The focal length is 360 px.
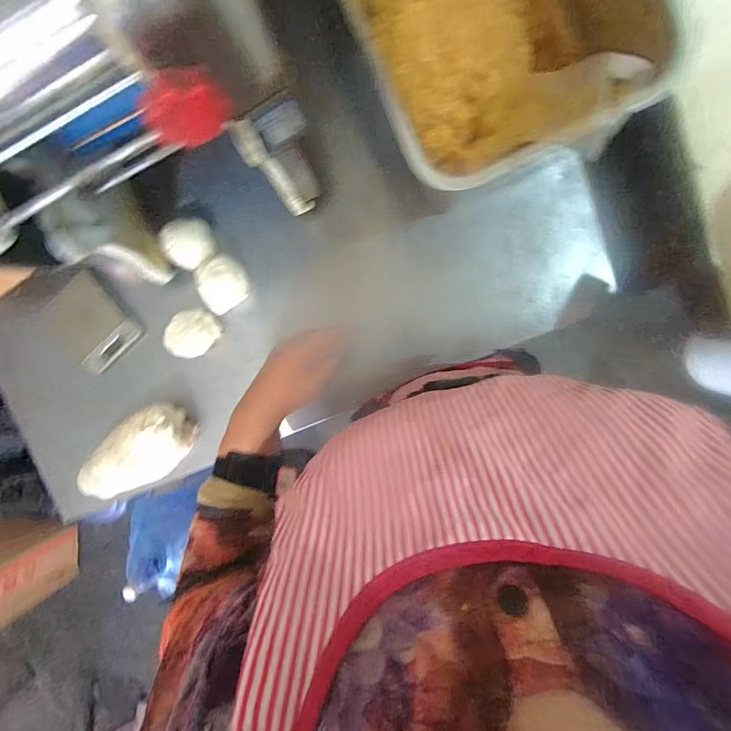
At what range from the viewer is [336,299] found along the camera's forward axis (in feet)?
1.853

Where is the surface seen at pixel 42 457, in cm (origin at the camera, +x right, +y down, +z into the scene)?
(-53.8, 15.3, 59.8)

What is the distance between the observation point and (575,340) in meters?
0.485

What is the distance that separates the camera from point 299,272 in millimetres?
549

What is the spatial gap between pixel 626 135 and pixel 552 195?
3.53 inches

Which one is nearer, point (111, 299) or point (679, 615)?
point (679, 615)

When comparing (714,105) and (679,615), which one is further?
(714,105)

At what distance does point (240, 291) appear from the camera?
20.30 inches

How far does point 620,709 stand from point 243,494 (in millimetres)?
308

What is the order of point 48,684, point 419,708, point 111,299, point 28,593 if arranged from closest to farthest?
point 419,708 → point 111,299 → point 28,593 → point 48,684

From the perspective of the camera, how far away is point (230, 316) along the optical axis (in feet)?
1.759

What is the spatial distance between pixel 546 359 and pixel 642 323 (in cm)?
11.5

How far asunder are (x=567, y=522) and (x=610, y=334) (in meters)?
0.319

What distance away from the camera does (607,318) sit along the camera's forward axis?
0.468 meters

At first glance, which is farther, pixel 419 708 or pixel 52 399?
pixel 52 399

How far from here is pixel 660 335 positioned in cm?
43.3

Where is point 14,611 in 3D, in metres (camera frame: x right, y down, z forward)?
(-1.276, 0.895, 1.302)

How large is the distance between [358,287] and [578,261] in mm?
306

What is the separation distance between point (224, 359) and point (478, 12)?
530 mm

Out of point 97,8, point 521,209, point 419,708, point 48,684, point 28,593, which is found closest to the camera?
point 419,708

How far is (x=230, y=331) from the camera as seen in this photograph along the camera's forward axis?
0.541 meters

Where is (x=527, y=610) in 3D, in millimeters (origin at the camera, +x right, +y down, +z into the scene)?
(70, 105, 154)

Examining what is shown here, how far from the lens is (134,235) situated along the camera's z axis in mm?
478
